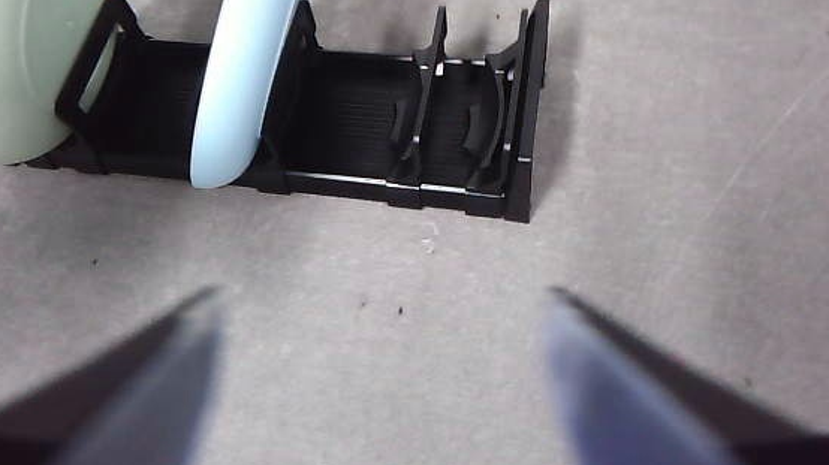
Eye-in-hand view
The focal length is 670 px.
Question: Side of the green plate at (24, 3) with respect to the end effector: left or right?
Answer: left

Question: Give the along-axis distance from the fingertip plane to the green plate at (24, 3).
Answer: 0.275 metres

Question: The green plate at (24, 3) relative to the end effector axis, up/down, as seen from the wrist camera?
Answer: up by 0.023 metres

